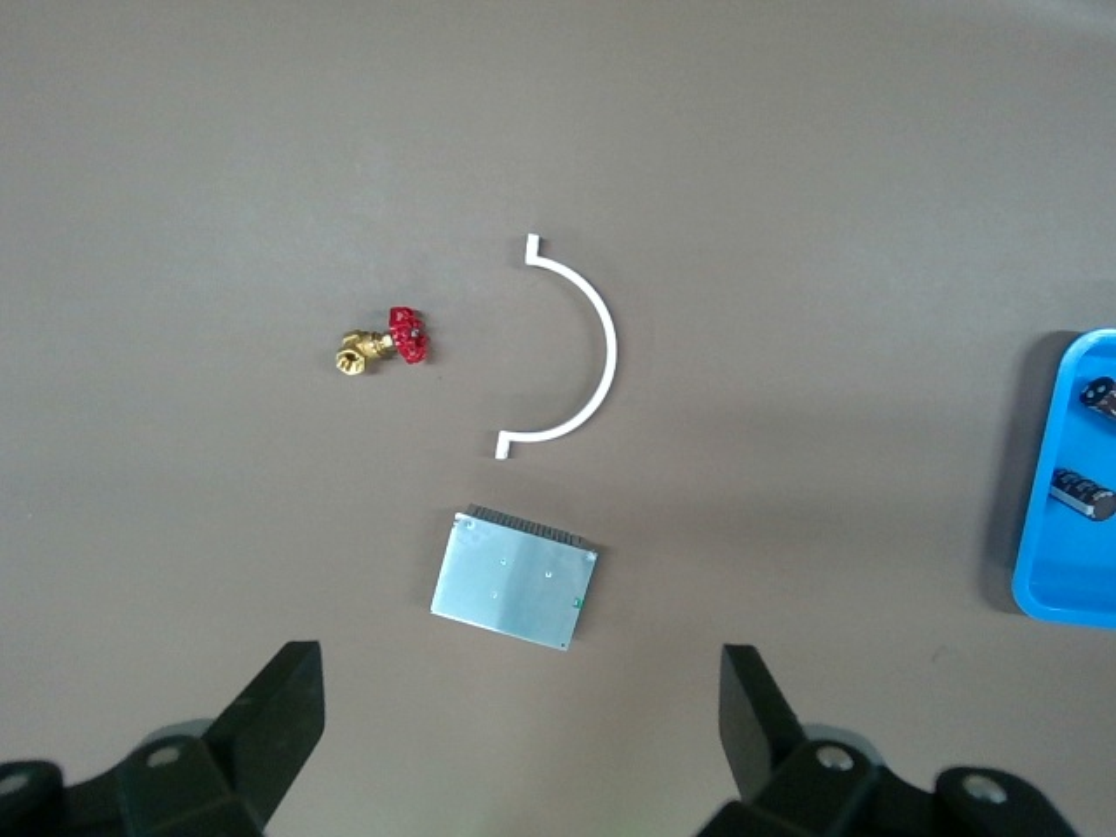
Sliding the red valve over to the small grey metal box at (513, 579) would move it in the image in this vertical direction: down.
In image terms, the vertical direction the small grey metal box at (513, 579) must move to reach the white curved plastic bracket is up.
